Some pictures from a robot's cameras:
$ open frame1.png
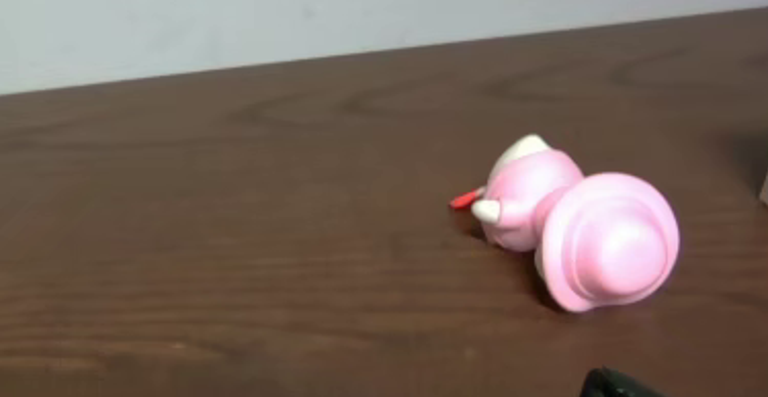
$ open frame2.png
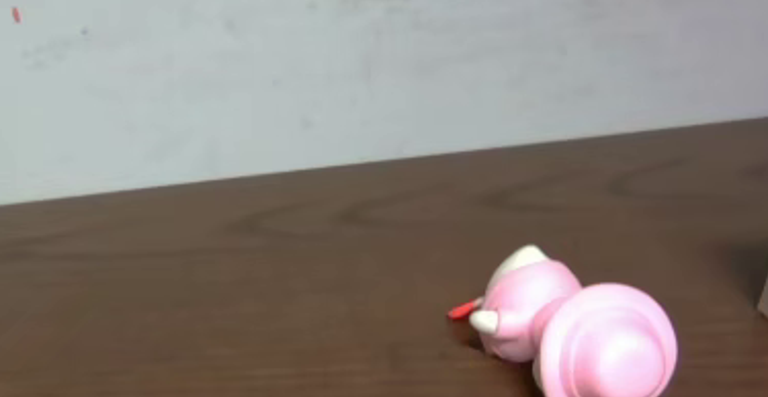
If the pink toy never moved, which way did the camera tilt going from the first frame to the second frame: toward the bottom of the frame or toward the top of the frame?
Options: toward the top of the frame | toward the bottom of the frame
toward the top of the frame
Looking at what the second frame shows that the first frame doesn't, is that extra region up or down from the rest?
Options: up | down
up
